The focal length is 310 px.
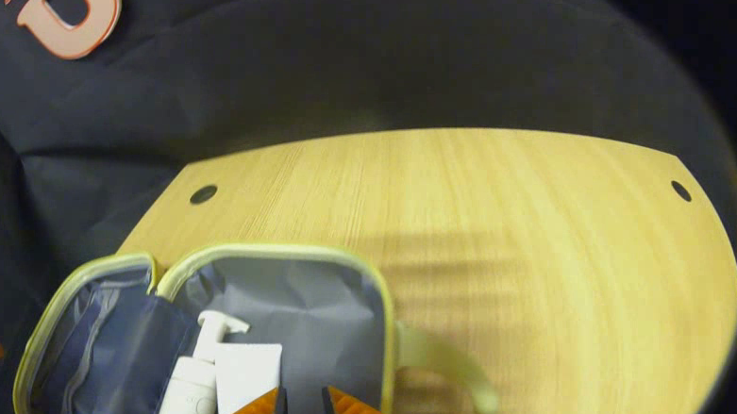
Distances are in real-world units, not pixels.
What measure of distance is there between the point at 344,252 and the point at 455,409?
6.71 inches

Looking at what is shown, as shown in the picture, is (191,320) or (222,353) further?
(191,320)

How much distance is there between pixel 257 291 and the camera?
0.268 m

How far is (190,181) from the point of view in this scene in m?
0.516

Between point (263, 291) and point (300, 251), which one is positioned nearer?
point (300, 251)

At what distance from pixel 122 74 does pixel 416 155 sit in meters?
0.502

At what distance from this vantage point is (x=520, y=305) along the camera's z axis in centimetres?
25.3

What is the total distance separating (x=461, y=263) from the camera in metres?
0.299

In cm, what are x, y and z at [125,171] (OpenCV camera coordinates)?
(-51.5, -12.0, 51.0)

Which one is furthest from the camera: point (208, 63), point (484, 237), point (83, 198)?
point (83, 198)

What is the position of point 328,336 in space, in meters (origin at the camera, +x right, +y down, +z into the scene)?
(-0.030, 0.124, 0.236)

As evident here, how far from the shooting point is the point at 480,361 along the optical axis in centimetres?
21.5

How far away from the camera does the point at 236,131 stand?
1.573ft

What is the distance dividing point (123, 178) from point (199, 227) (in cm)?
33.0

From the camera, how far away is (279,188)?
441 mm

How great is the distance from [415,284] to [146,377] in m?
0.269

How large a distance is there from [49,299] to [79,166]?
0.359m

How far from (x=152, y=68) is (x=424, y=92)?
16.22 inches

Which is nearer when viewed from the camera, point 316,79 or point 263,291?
point 263,291

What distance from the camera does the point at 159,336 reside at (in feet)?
0.647

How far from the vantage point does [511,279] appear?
0.276 m

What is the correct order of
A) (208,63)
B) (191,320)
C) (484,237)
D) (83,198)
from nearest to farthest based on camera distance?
(191,320) < (484,237) < (208,63) < (83,198)

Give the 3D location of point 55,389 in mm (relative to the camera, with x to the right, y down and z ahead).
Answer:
(-371, 238, 145)
